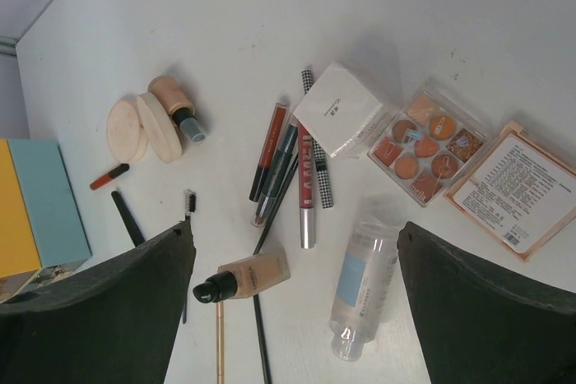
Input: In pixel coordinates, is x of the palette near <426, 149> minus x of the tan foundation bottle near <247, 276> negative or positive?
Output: positive
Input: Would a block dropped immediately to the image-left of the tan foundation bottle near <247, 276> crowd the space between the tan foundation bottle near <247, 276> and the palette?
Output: no
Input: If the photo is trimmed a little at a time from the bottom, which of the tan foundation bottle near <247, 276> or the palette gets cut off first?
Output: the tan foundation bottle
